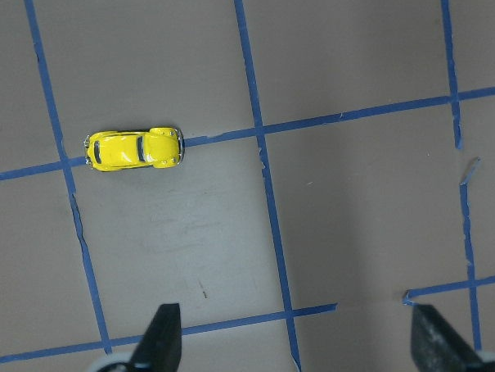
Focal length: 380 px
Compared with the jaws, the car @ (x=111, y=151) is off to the left.
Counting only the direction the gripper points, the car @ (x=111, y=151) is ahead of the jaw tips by 27.6 centimeters.
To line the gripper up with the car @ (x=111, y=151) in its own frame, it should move 18.7 centimeters left and 5.6 centimeters up.
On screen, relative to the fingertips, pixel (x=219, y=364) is lower.
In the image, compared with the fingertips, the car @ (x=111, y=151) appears higher.
